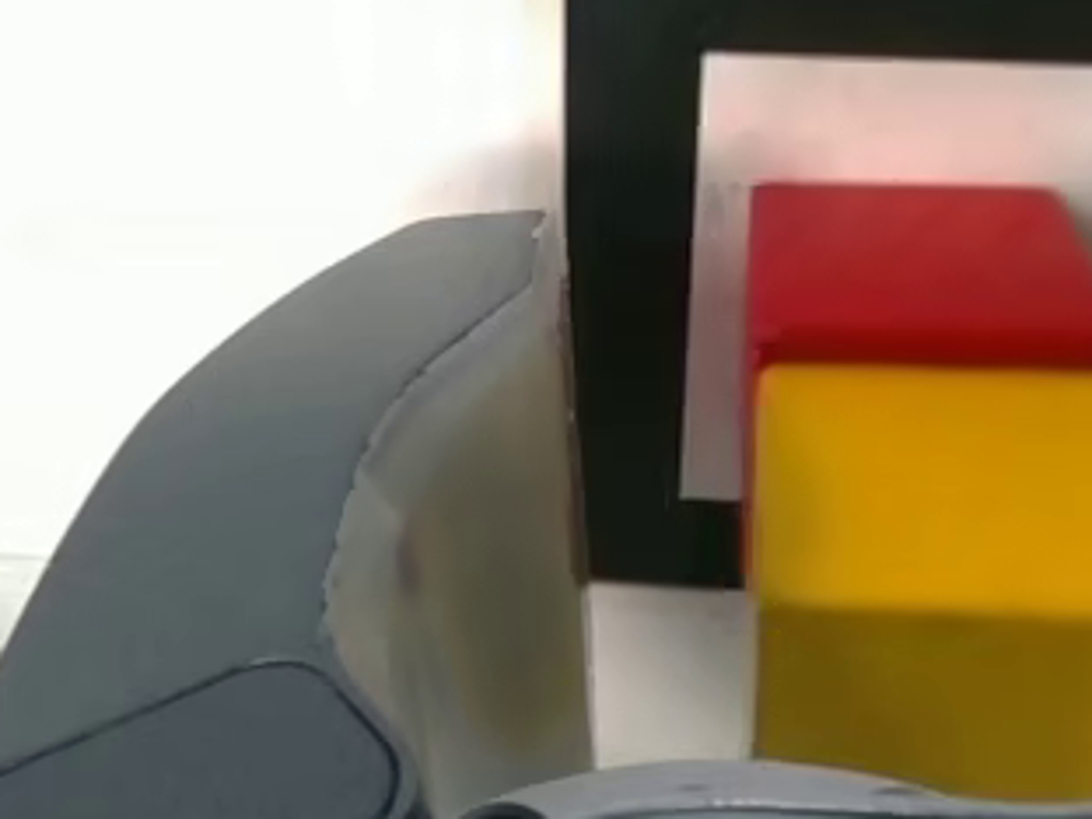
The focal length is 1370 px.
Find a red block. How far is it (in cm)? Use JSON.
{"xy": [925, 278], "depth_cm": 15.9}
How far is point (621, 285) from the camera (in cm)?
19.4
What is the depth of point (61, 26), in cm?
18.4
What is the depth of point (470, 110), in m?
0.183
